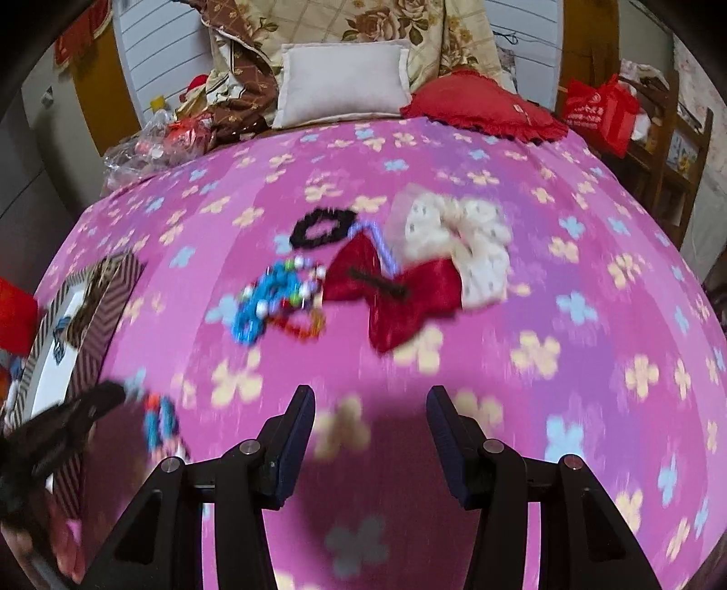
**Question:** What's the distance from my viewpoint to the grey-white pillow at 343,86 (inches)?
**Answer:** 23.1in

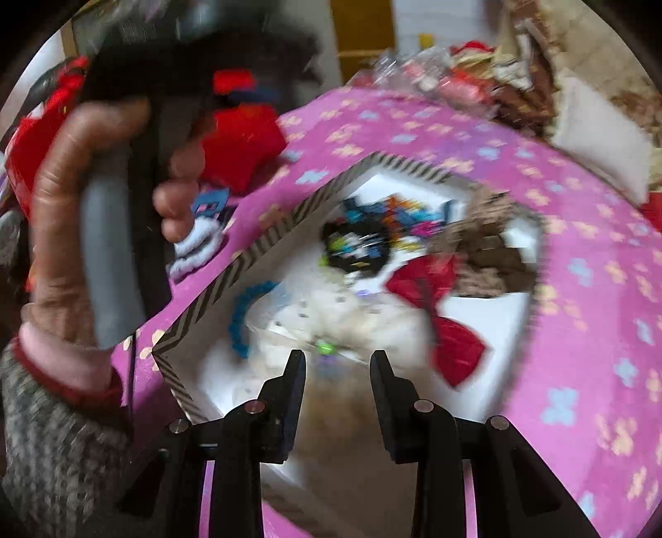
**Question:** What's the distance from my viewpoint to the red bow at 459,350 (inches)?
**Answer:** 6.2in

